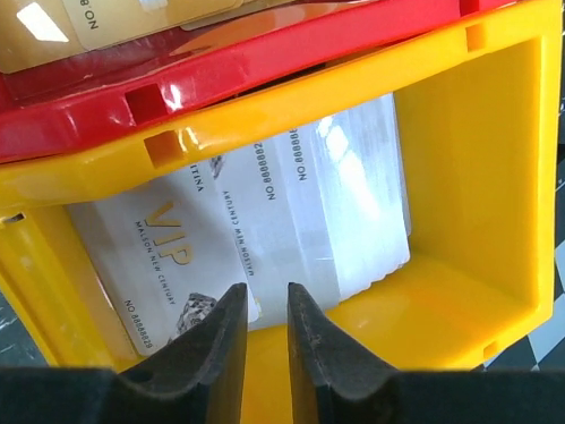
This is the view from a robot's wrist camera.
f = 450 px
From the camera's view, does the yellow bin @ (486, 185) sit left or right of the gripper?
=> right
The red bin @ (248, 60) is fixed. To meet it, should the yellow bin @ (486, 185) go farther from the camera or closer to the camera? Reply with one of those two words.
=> closer
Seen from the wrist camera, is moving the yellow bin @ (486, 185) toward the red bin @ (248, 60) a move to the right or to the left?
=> left
